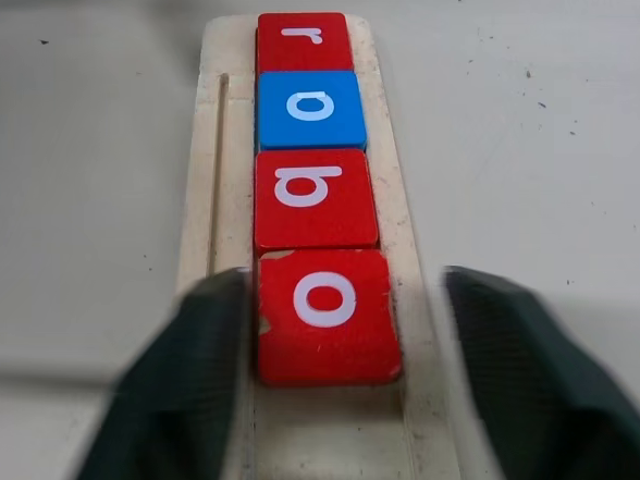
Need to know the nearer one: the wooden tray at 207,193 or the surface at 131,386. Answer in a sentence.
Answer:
Pretty sure it's the surface at 131,386.
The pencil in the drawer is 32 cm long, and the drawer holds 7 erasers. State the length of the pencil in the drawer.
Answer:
32 cm
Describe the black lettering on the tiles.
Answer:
The lettering is white, not black.
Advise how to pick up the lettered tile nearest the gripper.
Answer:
Close the fingers gently on its two opposite sides and lift it straight up out of the holder.
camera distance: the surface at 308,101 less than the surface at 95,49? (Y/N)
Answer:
Y
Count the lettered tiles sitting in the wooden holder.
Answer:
There are four lettered tiles in the holder.
